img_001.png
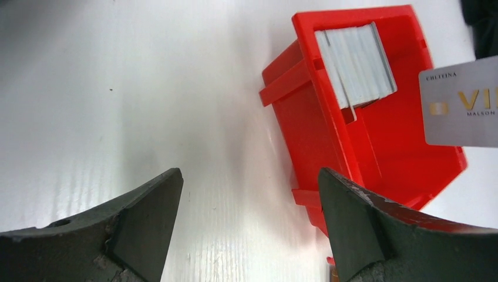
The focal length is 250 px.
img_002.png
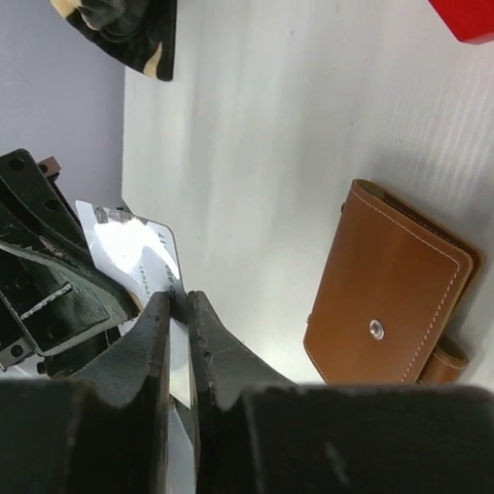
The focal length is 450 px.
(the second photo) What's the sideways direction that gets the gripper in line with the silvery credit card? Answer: Left
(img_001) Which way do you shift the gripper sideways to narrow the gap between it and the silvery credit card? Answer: Right
